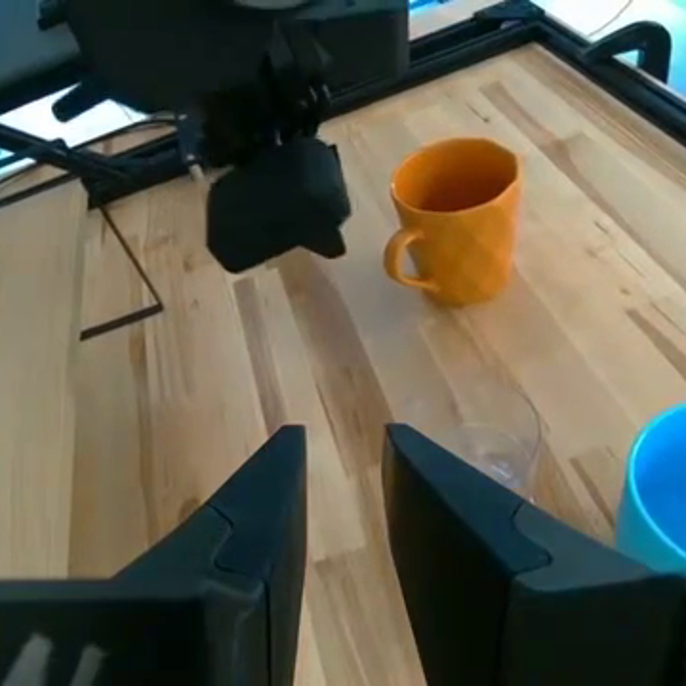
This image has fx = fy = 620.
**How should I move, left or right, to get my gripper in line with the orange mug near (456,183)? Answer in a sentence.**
To center on the orange mug near (456,183), the arm must translate right.

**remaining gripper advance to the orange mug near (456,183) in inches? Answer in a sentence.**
The gripper's remaining advance to be level with the orange mug near (456,183) is 14.9 inches.

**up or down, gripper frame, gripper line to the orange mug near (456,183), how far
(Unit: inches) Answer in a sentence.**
In the gripper frame, the vertical correction needed to align with the orange mug near (456,183) is 0.3 inches up.

